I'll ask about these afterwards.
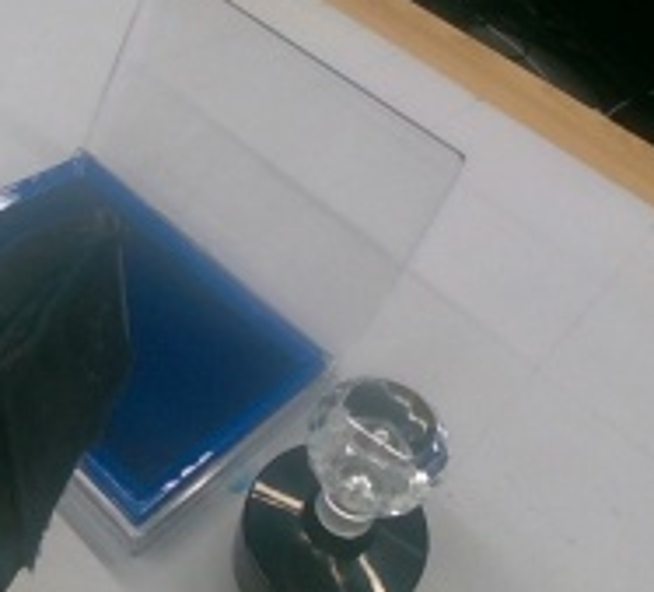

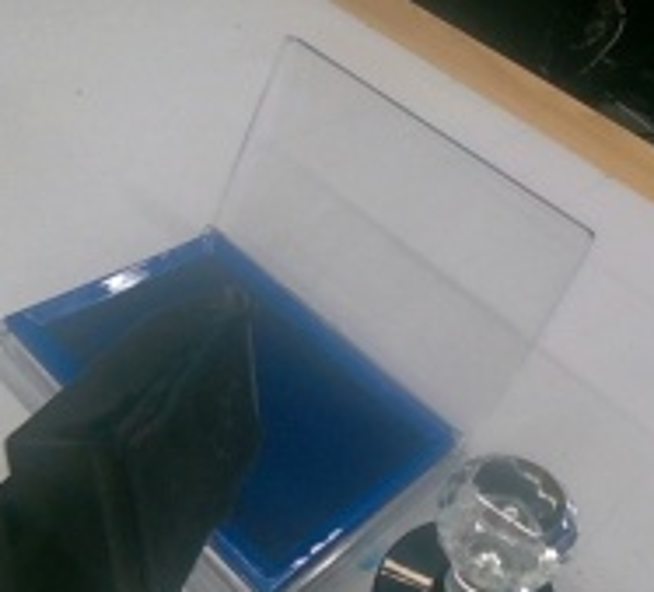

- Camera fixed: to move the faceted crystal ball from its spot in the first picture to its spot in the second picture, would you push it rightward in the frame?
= yes
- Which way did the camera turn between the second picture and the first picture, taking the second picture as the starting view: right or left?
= right
